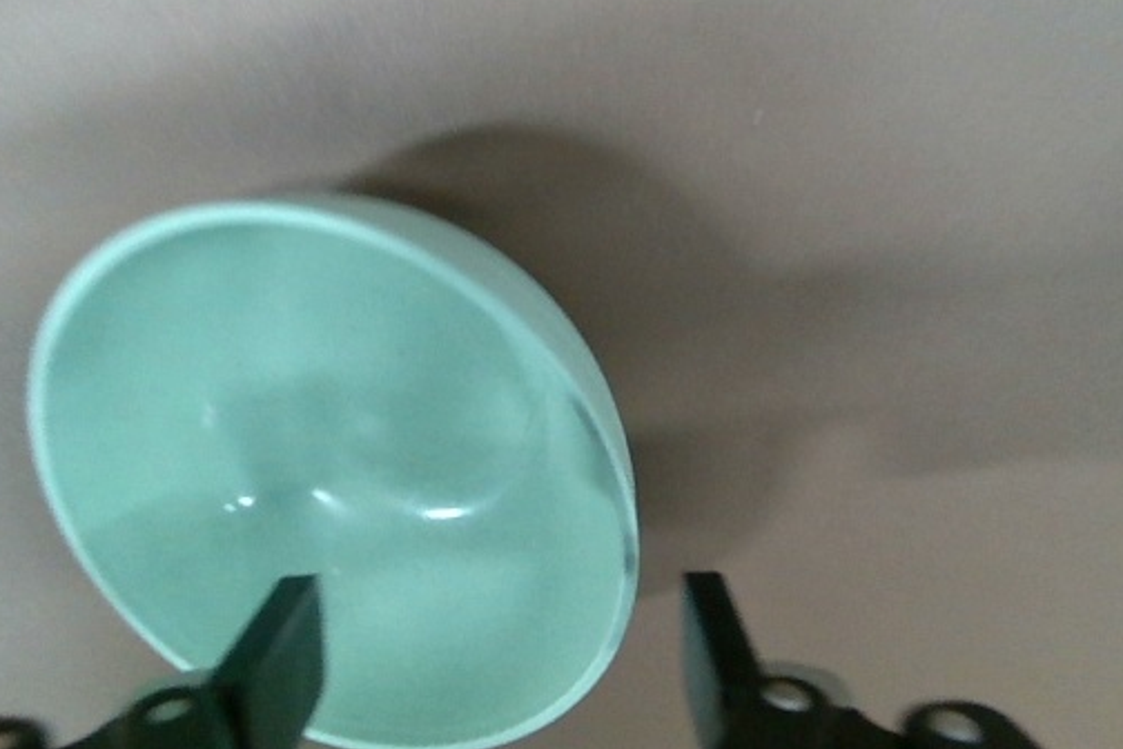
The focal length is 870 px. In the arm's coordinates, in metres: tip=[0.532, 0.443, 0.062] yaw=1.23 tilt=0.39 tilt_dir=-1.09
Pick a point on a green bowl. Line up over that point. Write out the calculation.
Green bowl: pixel (328, 386)
Spot straight below the gripper: (561, 474)
Offset right in the picture: about -0.062 m
Offset up in the picture: about 0.012 m
Picture right, in the arm's axes = (cos(yaw), sin(yaw)) = (cos(1.23), sin(1.23)) = (0.334, 0.942)
Picture up, in the arm's axes = (-sin(yaw), cos(yaw)) = (-0.942, 0.334)
Move = offset right * picture right + offset up * picture up = -0.062 * (0.334, 0.942) + 0.012 * (-0.942, 0.334) = (-0.032, -0.054) m
New position = tip + move = (0.532, 0.443) + (-0.032, -0.054) = (0.500, 0.389) m
Length of the move = sqrt((-0.032)^2 + (-0.054)^2) = 0.063 m
Lined up already (within 0.02 m)? 0.063 >= 0.02, so no
